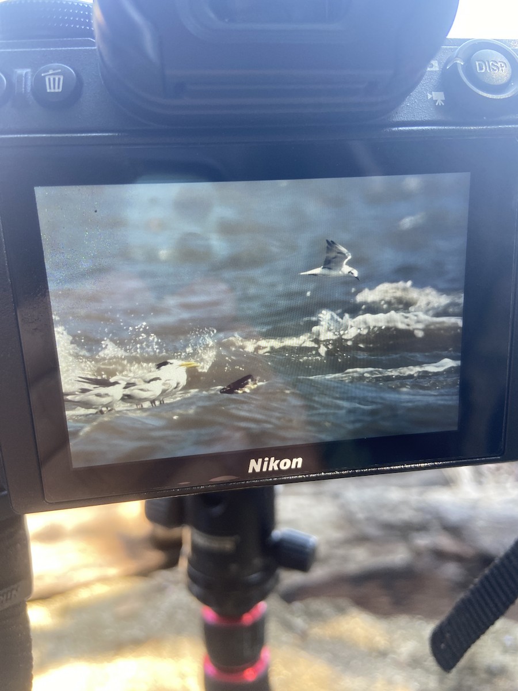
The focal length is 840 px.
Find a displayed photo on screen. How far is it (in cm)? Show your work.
Pixel: (253, 311)
Edge pixels: (56, 325), (460, 297)
Size in pixels = sqrt((460 - 56)**2 + (325 - 297)**2) = 405 px
True size ~ 6.7 cm
Depth = focal length * true size / size in pixels = 840 * 6.7 / 405 = 13.9 cm
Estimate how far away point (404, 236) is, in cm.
14.1
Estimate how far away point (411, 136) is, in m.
0.139
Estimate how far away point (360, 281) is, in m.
0.140
